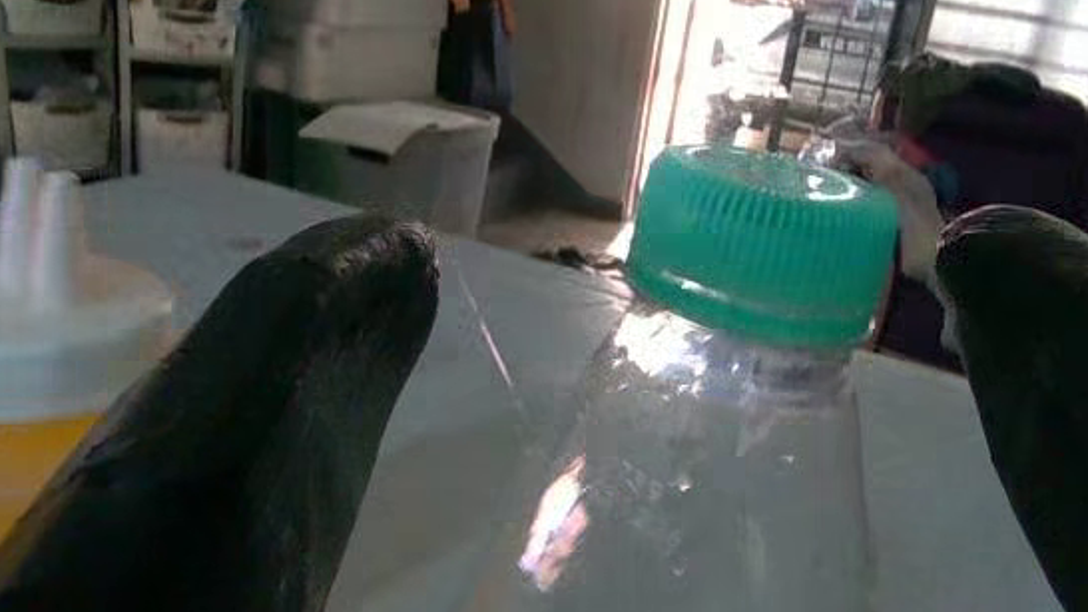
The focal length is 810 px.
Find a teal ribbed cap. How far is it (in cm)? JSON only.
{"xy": [758, 246], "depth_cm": 8.5}
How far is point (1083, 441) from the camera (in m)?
0.070
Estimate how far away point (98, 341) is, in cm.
13.6
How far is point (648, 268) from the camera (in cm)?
9.3
